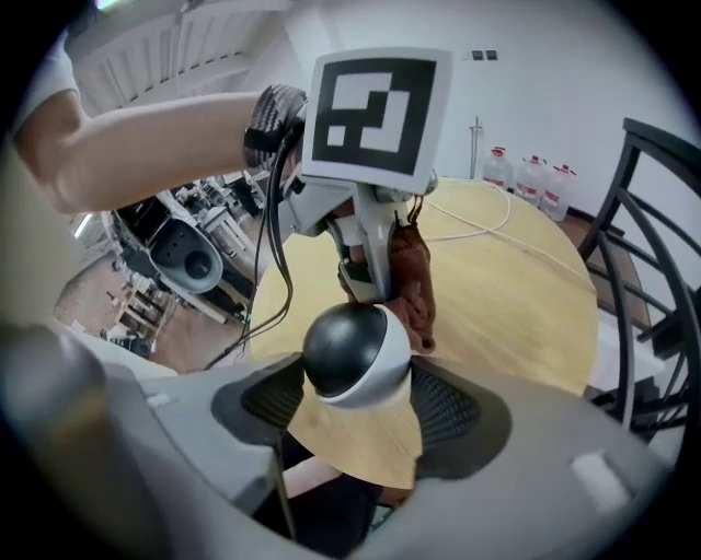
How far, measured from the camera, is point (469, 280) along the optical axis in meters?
0.19

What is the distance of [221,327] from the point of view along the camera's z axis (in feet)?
4.60

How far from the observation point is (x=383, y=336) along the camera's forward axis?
7.7cm

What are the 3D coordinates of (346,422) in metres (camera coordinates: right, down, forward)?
(-0.008, 0.148, 0.136)

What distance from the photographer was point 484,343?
0.459 ft

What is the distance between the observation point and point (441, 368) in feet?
0.22

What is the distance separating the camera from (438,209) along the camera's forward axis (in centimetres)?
29.8

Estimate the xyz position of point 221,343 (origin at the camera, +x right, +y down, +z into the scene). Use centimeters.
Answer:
(-126.9, 64.2, 126.4)

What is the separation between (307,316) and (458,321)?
0.654ft

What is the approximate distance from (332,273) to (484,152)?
1772mm

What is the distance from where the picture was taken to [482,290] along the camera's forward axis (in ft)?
0.58

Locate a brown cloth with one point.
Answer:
[415, 273]

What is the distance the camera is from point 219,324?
1.45 meters

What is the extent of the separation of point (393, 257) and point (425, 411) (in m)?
0.10

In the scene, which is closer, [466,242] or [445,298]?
[445,298]

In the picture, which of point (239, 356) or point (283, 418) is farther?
point (239, 356)

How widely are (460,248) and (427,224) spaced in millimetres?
80

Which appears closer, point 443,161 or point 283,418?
point 283,418
